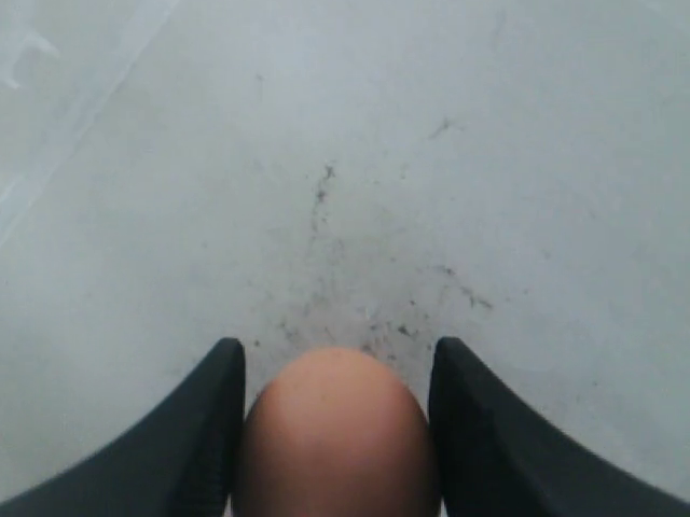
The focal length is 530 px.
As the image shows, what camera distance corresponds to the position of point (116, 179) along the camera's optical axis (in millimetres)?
158

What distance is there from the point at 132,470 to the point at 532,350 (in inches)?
4.29

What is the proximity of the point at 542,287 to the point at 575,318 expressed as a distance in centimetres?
1.2

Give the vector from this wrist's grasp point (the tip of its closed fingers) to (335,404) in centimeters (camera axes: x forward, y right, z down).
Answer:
(-3.3, -0.1, -0.4)

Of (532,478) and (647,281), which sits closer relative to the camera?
(532,478)

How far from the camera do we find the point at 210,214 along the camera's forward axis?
155 millimetres

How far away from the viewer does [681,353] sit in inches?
5.52

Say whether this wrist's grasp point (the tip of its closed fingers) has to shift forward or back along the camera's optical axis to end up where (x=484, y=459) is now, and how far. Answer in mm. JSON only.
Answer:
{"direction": "back", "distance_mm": 38}

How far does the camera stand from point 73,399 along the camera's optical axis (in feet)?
0.511

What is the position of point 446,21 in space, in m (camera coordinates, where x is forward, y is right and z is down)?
(0.151, 0.029, -0.061)

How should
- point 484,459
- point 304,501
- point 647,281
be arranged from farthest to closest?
point 647,281, point 484,459, point 304,501

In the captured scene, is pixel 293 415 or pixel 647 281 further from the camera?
pixel 647 281

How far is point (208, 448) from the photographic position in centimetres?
8.0

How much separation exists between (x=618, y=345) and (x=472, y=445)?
75 millimetres

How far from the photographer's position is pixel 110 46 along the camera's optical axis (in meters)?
0.160

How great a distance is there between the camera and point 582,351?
143mm

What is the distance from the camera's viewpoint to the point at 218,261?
15.4cm

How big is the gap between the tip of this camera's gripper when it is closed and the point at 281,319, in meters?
0.036

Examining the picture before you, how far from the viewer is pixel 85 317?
15.6 cm

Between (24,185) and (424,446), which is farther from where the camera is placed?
(24,185)

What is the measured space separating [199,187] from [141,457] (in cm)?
9.6

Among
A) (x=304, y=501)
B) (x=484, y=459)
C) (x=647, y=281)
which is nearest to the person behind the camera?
(x=304, y=501)

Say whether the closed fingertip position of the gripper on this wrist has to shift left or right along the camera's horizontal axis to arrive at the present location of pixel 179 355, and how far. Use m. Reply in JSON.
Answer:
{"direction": "left", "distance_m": 0.046}

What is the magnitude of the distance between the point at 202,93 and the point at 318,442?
11.4 cm

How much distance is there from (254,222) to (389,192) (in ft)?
0.130

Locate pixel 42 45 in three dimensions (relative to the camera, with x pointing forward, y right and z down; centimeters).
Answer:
(16.2, -9.1, -5.7)

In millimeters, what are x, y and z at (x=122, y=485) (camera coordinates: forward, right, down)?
(65, -27, 30)
